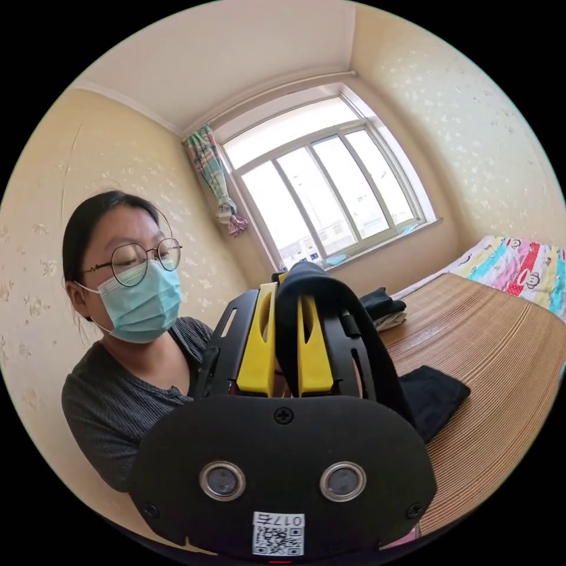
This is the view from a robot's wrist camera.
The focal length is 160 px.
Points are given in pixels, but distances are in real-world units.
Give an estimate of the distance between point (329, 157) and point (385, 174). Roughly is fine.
approximately 80 cm
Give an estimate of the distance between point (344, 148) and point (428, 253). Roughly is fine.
approximately 174 cm
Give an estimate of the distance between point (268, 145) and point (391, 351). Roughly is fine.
approximately 273 cm
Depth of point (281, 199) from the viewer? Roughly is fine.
approximately 199 cm
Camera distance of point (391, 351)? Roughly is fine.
approximately 76 cm
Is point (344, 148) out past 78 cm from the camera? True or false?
true
